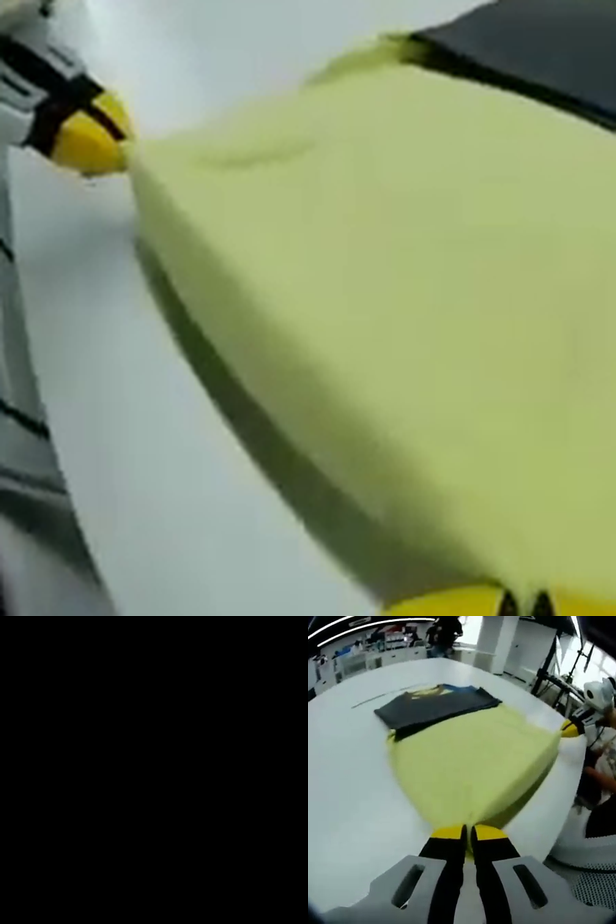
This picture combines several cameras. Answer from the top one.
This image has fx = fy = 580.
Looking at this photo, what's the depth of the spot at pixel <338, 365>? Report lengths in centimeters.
19.9 cm
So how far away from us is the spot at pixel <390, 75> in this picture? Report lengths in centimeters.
36.2 cm
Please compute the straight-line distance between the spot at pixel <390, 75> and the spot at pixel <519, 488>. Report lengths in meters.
0.297 m
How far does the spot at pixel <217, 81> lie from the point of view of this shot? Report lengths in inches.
19.0 in
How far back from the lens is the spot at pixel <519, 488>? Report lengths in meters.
0.146 m
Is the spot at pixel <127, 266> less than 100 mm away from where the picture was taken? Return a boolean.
false
